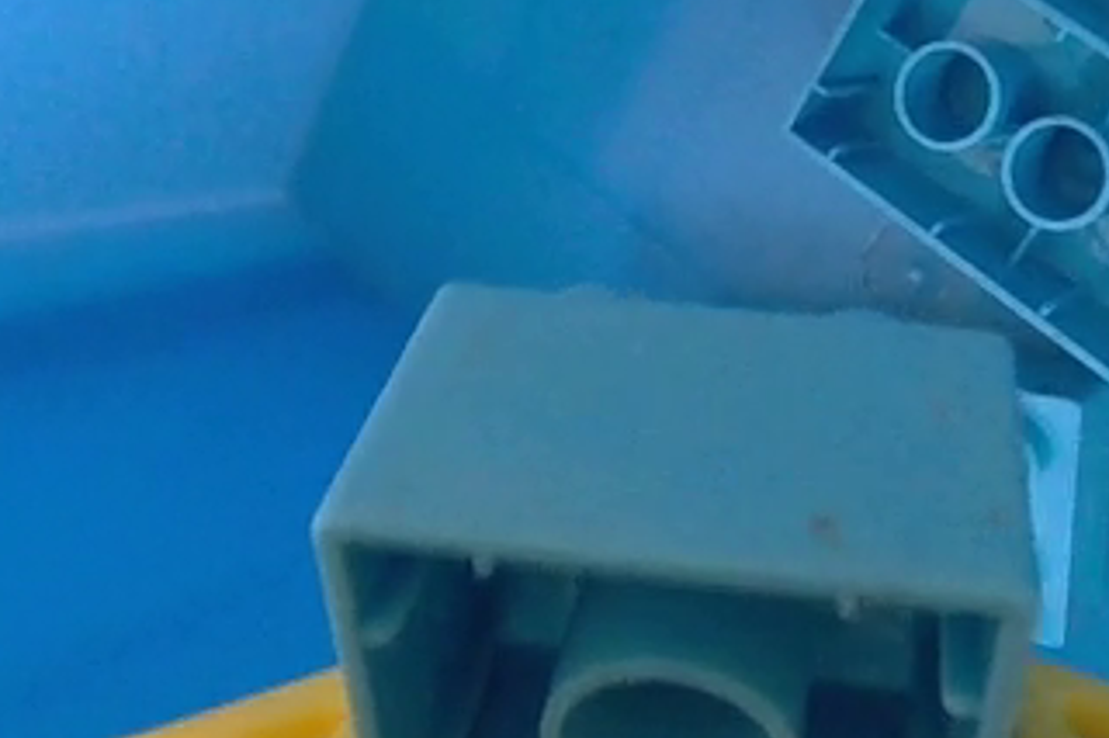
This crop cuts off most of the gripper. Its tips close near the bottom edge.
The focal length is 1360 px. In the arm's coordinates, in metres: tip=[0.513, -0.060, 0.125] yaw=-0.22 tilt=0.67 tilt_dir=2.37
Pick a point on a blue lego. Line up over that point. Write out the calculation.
Blue lego: pixel (677, 576)
Where the gripper would land: (702, 719)
Error right in the image ~ 0.015 m
Error up in the image ~ 0.022 m
Image right, in the arm's axes = (cos(yaw), sin(yaw)) = (cos(-0.22), sin(-0.22)) = (0.976, -0.218)
Image up, in the arm's axes = (-sin(yaw), cos(yaw)) = (0.218, 0.976)
Move = error right * image right + error up * image up = 0.015 * (0.976, -0.218) + 0.022 * (0.218, 0.976) = (0.019, 0.018) m
Goal = tip + move = (0.513, -0.060) + (0.019, 0.018) = (0.532, -0.042) m
Length of the move = sqrt(0.019**2 + 0.018**2) = 0.026 m
Lined up before the move (within 0.02 m)? 0.026 >= 0.02, so no
